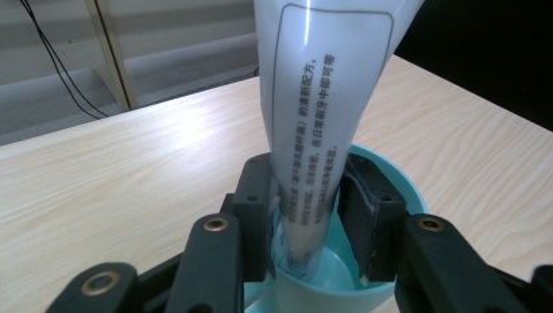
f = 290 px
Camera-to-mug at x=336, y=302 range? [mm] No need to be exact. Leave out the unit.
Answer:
89
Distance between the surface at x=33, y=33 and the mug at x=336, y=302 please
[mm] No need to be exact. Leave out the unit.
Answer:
1348
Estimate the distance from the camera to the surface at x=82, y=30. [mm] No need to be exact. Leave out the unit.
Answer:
1104
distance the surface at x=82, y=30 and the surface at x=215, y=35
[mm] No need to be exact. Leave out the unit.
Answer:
588
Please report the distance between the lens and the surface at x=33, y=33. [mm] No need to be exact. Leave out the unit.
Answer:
1011
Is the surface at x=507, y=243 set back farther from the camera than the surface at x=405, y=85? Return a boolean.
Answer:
false
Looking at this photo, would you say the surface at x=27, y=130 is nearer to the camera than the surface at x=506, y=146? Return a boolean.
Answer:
false
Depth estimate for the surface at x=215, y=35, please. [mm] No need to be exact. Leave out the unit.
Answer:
1492
